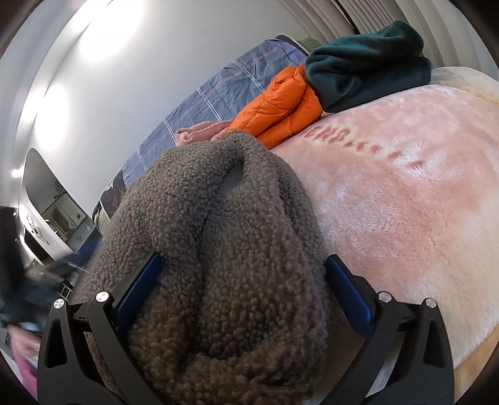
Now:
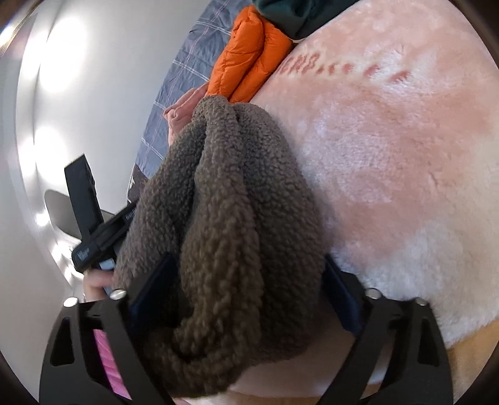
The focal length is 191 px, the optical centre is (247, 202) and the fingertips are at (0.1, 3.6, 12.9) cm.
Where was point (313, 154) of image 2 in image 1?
[330, 213]
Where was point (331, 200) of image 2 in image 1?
[341, 254]
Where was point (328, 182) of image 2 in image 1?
[341, 239]
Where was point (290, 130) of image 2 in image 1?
[308, 187]
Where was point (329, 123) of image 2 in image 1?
[350, 190]
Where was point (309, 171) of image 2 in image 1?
[323, 226]
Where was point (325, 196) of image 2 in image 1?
[335, 250]
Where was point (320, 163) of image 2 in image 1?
[335, 222]
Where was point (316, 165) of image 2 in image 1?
[331, 222]
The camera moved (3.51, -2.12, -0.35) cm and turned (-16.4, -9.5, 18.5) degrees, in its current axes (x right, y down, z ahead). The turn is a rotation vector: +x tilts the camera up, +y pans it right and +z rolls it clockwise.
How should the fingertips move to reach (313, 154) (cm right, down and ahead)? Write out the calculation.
Same point in image 1: (330, 213)
Lens distortion: small
With the camera's turn undone = (330, 213) rotated by (16.4, 9.5, -18.5) degrees = (365, 120)
Disparity in x = 365 - 313 = 52 px
Pixels from centre = 365 - 247 = 118 px
Depth = (focal length × move right - pixels from centre × move ahead) / disparity = (191 × 3.51 - 118 × (-0.35)) / 52 = (670.41 - (-41.3)) / 52 = 711.71 / 52 = 13.7 cm
Right of the camera ≈ 5.1 cm
Down from the camera ≈ -3.7 cm
Offset = (right, down, depth) - fingertips = (5.1, -3.7, 13.7) - (0.1, 3.6, 12.9) = (5.0, -7.3, 0.8) cm
Between the fingers? no
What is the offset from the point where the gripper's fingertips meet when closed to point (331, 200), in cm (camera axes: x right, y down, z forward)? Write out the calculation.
Same point in image 1: (341, 254)
Lens distortion: too large to triangulate
Depth by eye ≈ 11.2 cm
Right of the camera ≈ 5.2 cm
Down from the camera ≈ -0.1 cm
Offset = (right, down, depth) - fingertips = (5.2, -0.1, 11.2) - (0.1, 3.6, 12.9) = (5.1, -3.7, -1.7) cm
Between the fingers? no
